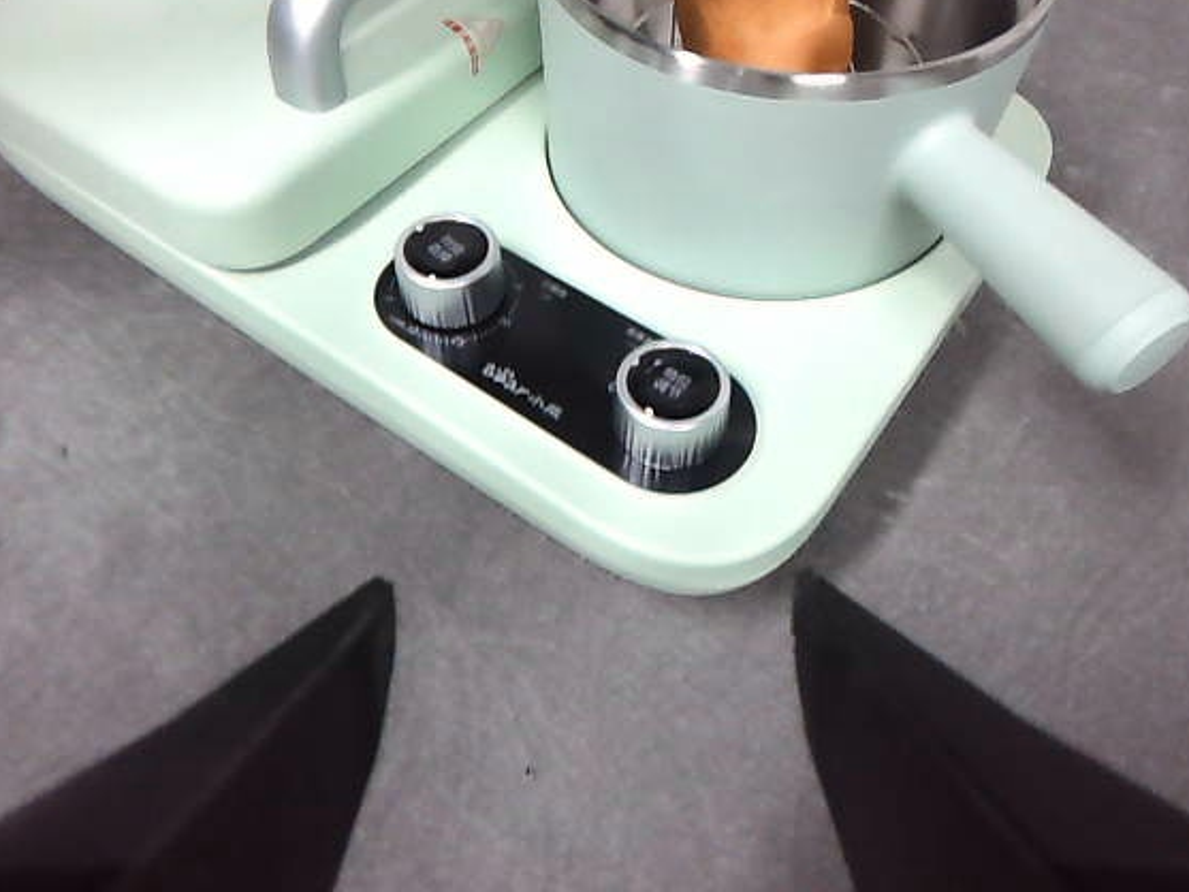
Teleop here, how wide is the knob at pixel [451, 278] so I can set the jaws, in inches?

1.3 in.

